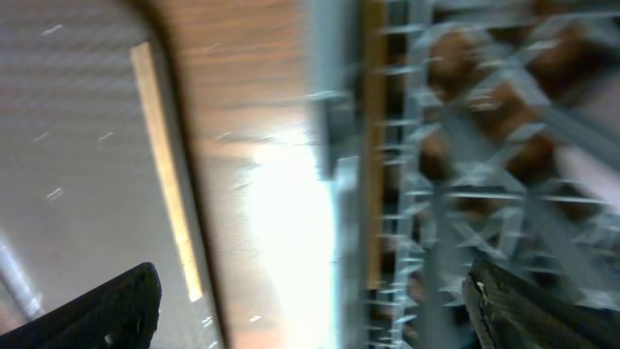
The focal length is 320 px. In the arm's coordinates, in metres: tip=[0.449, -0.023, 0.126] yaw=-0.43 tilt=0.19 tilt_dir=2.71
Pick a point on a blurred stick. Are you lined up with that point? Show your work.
Blurred stick: at (374, 166)
Where the gripper would land: (346, 142)
Gap right in the image ~ 0.019 m
Gap up in the image ~ -0.008 m
Image right, in the arm's axes = (cos(yaw), sin(yaw)) = (cos(-0.43), sin(-0.43)) = (0.909, -0.417)
Image up, in the arm's axes = (-sin(yaw), cos(yaw)) = (0.417, 0.909)
Move = gap right * image right + gap up * image up = 0.019 * (0.909, -0.417) + (-0.008) * (0.417, 0.909) = (0.014, -0.015) m
Goal = tip + move = (0.449, -0.023) + (0.014, -0.015) = (0.463, -0.038) m
Distance to move = sqrt(0.014**2 + (-0.015)**2) = 0.021 m
Lined up (within 0.02 m)? 0.021 >= 0.02, so no
